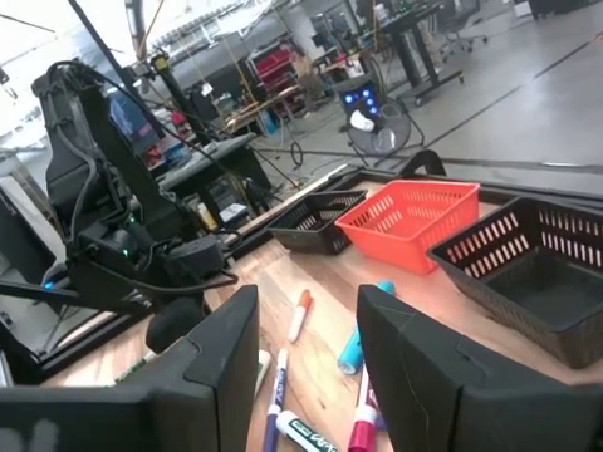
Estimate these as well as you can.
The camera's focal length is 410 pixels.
- fingertips → the pink marker seen at (x=363, y=431): 23 cm
- the blue marker seen at (x=271, y=432) distance (gripper tips): 28 cm
- approach-axis distance from the gripper tips to the black basket seen at (x=559, y=265): 23 cm
- sideways offset of the black basket seen at (x=559, y=265) from fingertips: 24 cm right
